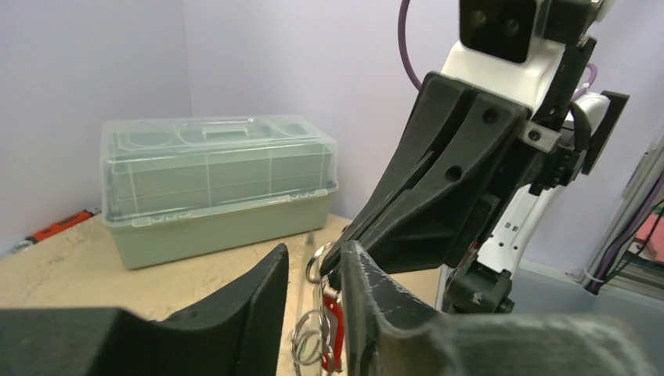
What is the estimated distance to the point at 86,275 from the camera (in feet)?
1.826

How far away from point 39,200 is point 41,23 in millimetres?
316

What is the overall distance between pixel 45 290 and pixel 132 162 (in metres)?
0.250

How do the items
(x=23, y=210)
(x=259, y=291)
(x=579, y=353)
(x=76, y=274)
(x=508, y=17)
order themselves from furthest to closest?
1. (x=23, y=210)
2. (x=76, y=274)
3. (x=508, y=17)
4. (x=259, y=291)
5. (x=579, y=353)

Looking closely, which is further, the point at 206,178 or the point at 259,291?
the point at 206,178

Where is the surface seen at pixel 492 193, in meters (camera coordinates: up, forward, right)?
(-0.002, 0.194, 0.090)

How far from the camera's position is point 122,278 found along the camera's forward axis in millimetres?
562

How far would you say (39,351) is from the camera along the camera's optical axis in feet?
0.105

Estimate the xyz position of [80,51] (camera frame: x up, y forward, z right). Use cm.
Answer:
(26.5, 63.3, -48.9)

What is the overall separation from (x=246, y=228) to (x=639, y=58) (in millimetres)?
731

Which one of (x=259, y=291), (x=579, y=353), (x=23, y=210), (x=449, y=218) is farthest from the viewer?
(x=23, y=210)

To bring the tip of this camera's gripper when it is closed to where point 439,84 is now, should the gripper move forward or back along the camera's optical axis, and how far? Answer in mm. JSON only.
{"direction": "forward", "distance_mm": 31}

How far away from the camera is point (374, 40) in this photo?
682mm

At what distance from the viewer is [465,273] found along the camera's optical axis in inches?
18.42

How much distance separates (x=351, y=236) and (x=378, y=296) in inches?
2.86

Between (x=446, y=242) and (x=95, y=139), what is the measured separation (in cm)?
78.0

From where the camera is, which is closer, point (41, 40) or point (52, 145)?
point (41, 40)

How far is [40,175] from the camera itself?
0.623 m

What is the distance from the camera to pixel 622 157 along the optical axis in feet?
1.983

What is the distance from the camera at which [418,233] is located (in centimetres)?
17.9

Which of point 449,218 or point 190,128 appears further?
point 190,128

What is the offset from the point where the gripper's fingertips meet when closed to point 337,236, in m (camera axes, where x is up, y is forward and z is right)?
(-0.076, 0.602, 0.009)

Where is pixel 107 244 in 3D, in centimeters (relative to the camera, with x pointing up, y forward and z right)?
(-10.2, 62.8, -43.3)

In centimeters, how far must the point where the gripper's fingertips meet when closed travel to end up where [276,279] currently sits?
2.9

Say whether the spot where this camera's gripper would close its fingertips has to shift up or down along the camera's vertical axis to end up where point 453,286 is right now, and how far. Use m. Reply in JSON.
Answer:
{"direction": "down", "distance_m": 0.108}

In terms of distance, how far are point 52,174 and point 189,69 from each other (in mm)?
406

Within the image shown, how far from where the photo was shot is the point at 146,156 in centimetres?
51.0
